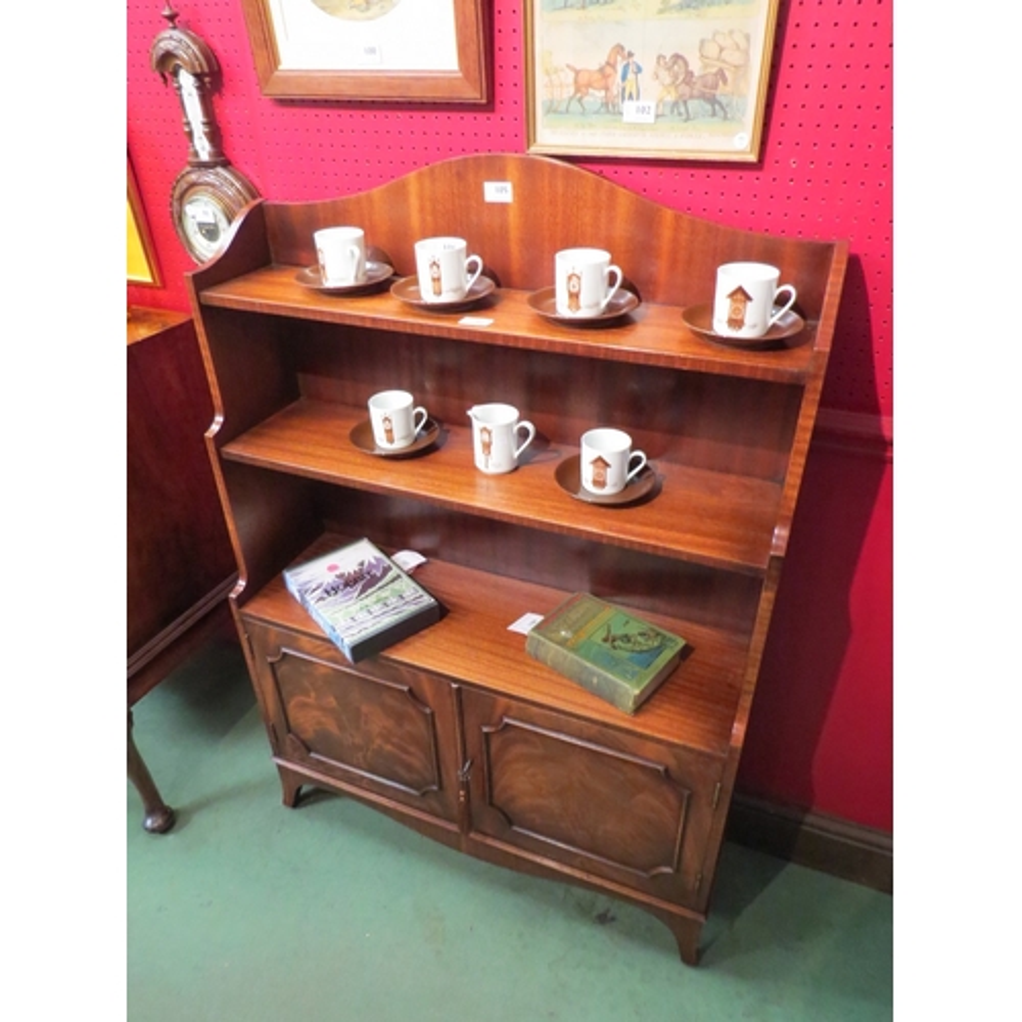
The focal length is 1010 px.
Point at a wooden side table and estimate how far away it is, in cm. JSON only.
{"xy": [168, 522], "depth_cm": 152.5}
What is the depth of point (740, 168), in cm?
109.5
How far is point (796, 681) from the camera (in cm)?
138.5
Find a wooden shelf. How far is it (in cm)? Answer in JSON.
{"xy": [520, 328], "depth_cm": 109.1}
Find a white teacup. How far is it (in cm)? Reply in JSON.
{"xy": [749, 299], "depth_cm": 100.9}
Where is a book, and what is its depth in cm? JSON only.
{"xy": [606, 651], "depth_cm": 124.9}
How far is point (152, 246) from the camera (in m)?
1.47
